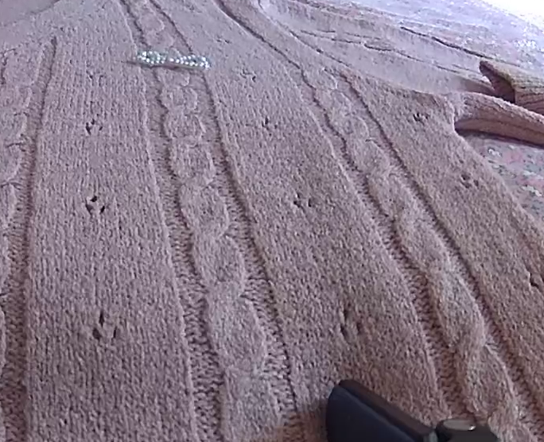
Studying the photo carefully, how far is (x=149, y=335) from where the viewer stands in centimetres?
15.0

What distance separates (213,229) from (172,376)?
58 mm

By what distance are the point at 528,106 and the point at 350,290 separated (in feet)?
0.674

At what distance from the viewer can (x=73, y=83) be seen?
25.4cm

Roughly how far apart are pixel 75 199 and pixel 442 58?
30.5 centimetres

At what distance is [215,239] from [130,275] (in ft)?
0.102

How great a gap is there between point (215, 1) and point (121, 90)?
0.548 ft

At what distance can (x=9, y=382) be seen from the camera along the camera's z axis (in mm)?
131

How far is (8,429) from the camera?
123mm

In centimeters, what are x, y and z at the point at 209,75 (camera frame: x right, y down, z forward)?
(-2.8, -7.0, 27.9)

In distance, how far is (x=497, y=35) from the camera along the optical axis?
1.729ft

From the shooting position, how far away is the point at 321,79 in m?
0.302

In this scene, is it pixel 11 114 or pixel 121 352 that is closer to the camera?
pixel 121 352

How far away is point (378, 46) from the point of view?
386 millimetres

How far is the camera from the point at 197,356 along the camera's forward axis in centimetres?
14.9

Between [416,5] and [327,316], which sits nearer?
[327,316]

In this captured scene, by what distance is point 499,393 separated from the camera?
15.0 centimetres

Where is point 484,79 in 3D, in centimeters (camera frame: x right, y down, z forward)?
(14.8, -9.5, 38.0)

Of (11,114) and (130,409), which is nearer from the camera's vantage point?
(130,409)

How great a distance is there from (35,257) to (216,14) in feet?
0.823

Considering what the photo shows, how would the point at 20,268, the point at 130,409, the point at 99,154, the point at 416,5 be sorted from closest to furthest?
the point at 130,409 → the point at 20,268 → the point at 99,154 → the point at 416,5

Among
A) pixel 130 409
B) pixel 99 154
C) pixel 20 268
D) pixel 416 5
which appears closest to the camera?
pixel 130 409

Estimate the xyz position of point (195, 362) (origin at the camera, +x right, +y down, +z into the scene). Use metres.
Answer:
(-0.019, 0.036, 0.148)
